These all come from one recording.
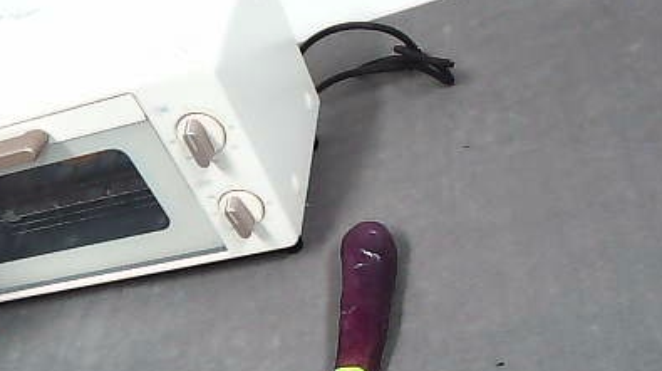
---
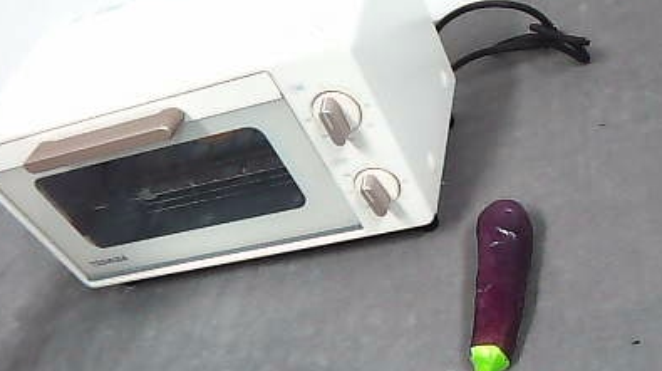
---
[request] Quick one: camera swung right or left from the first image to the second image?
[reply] left
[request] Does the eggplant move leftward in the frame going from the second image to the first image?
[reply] yes
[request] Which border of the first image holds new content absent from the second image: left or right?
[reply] right
